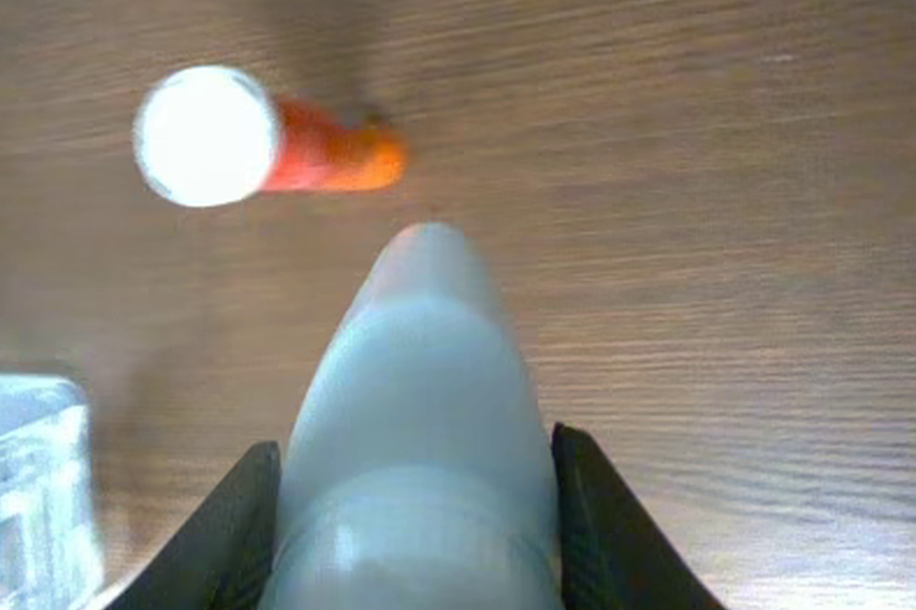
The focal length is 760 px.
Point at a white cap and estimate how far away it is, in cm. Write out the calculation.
Pixel: (207, 128)
Opposite edges: (206, 68), (206, 205)
Size in pixels = 205 - 68 = 137 px
Actual size ≈ 3.4 cm
Distance from the camera = focal length · actual size / size in pixels = 760 · 3.4 / 137 = 18.9 cm
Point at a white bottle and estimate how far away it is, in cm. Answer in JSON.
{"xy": [418, 513], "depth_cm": 7.0}
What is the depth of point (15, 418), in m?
0.315
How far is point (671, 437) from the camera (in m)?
0.284
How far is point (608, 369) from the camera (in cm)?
29.0
